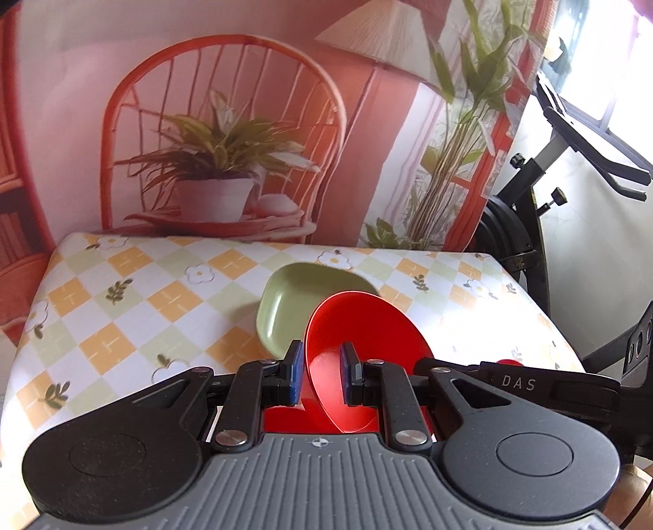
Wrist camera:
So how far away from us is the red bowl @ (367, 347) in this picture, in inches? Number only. 8.8
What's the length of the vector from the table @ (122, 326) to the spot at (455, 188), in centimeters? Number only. 76.2
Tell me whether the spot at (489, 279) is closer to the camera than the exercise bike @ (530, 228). Yes
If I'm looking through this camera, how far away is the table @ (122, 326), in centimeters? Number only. 31.1
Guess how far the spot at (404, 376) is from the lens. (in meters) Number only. 0.092
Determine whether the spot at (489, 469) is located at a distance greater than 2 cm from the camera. Yes
